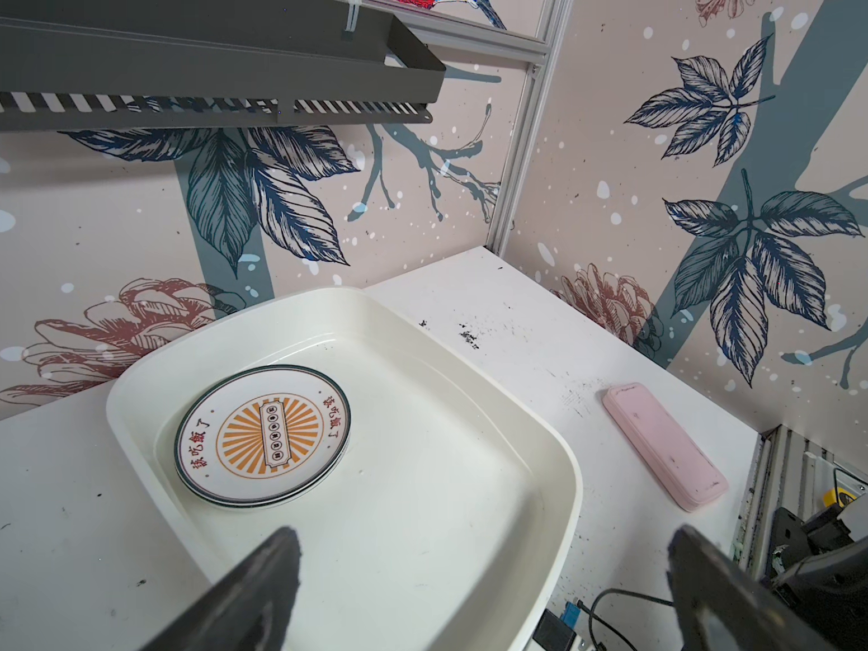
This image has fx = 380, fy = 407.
What's the camera depth reading for the orange-sunburst plate at pixel (264, 432)? In centimeters, please.
about 45.2 cm

Work out how far left or right the orange-sunburst plate at pixel (264, 432) is from the claw. In centimeters, please.
left: 25.6 cm

